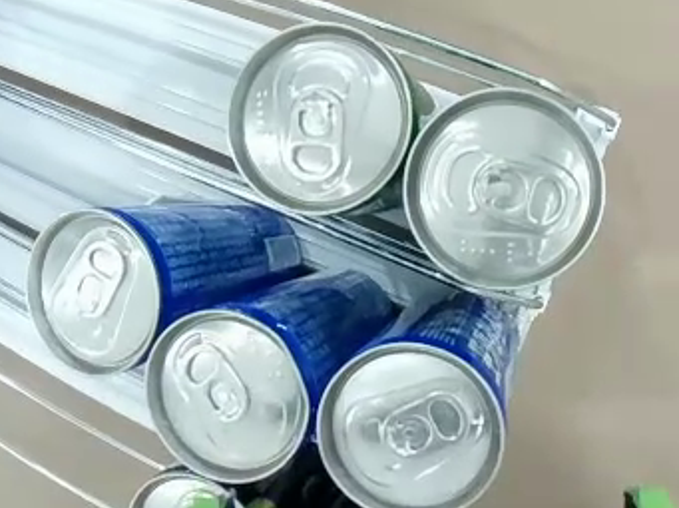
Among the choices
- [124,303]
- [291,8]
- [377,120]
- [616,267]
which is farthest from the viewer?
[291,8]

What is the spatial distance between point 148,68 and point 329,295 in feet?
0.58

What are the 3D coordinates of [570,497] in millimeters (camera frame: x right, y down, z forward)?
(111, 118, 320)

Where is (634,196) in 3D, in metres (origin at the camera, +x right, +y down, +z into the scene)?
(0.132, -0.027, 0.302)

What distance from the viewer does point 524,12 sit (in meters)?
0.31

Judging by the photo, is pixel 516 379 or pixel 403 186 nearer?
pixel 403 186

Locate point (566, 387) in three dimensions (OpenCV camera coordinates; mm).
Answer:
(105, 62, 317)

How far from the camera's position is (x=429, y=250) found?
184 mm

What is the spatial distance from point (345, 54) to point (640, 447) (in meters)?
0.24

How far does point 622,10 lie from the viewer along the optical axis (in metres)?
0.30

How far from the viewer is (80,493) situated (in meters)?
0.39

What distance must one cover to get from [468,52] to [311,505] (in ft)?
0.68

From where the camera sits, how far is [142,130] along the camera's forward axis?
1.174 feet

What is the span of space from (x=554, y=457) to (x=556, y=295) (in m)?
0.08

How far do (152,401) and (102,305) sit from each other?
34 millimetres

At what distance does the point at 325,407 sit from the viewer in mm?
194

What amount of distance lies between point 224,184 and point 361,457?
0.19m

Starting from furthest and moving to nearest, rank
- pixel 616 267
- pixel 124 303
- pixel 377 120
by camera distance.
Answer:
1. pixel 616 267
2. pixel 124 303
3. pixel 377 120

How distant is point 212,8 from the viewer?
34.2 centimetres

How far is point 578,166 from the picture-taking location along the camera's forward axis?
6.89 inches

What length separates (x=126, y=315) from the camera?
214 millimetres

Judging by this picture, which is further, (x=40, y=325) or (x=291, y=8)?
(x=291, y=8)

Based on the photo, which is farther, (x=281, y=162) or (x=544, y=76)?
(x=544, y=76)
